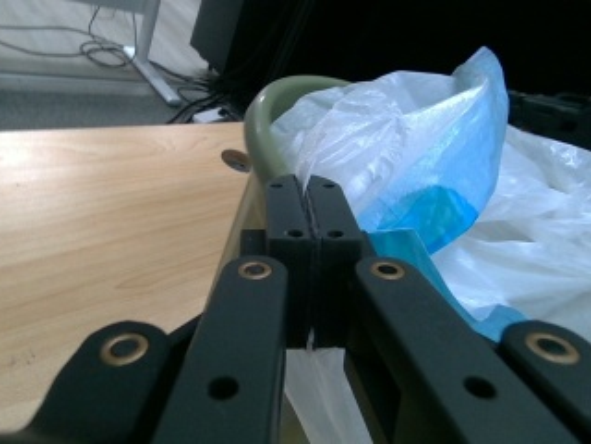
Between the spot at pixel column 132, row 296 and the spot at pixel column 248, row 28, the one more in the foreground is the spot at pixel column 132, row 296.
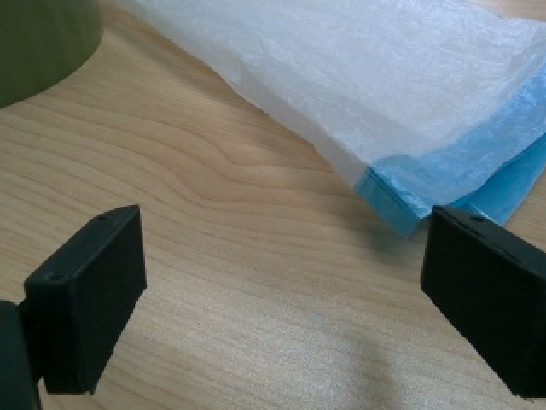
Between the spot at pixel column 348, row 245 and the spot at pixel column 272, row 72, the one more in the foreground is the spot at pixel column 348, row 245.
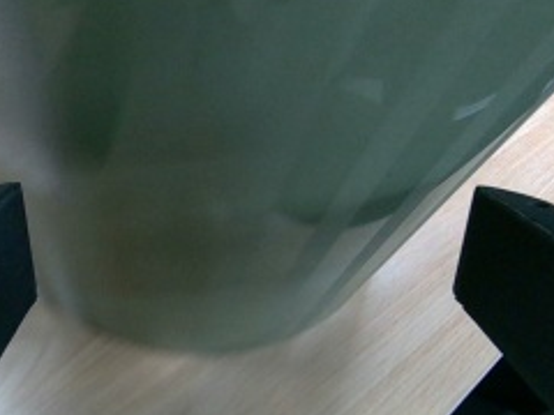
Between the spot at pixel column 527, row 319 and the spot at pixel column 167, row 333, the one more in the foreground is the spot at pixel column 527, row 319.
